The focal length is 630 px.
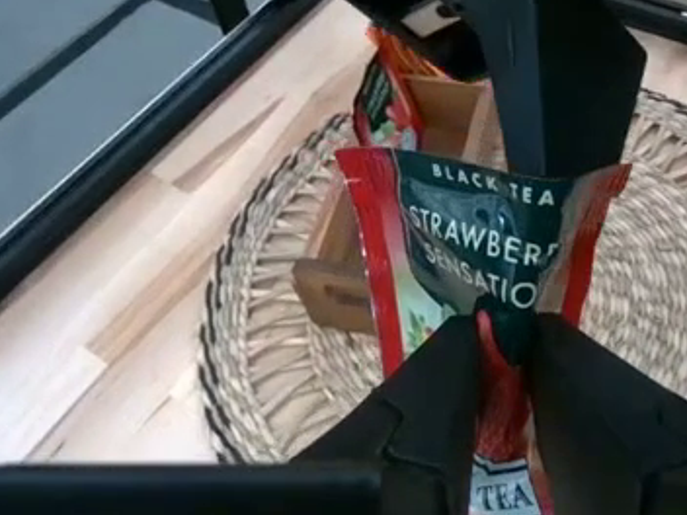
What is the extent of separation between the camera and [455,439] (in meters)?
0.068

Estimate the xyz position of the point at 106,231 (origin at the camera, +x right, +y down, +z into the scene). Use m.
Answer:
(-0.155, -0.018, 0.453)

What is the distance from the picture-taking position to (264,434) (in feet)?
1.148

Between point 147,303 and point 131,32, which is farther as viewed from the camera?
point 131,32

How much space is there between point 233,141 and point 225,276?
0.117 metres

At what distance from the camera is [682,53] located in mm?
438

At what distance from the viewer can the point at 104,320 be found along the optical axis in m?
0.415

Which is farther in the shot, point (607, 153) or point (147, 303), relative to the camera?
point (147, 303)

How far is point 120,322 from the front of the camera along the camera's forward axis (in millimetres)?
412

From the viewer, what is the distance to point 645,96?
0.418m

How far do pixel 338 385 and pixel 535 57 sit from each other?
27.0cm

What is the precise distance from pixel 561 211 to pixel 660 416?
0.041 metres

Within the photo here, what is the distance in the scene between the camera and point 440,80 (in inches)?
15.54

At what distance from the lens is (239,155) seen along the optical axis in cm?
46.8

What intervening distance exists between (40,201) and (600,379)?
0.452 metres

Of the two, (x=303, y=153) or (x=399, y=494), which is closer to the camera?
(x=399, y=494)

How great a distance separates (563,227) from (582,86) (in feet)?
0.118

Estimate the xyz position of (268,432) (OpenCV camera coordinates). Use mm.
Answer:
(-38, 93, 350)

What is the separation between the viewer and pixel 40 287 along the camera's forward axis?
0.438 meters

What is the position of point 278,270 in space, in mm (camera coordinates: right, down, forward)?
(-38, 7, 403)

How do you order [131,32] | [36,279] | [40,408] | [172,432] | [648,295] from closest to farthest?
1. [648,295]
2. [172,432]
3. [40,408]
4. [36,279]
5. [131,32]

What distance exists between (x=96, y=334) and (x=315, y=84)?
23.3 cm

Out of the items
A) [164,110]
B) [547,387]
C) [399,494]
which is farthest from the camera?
[164,110]
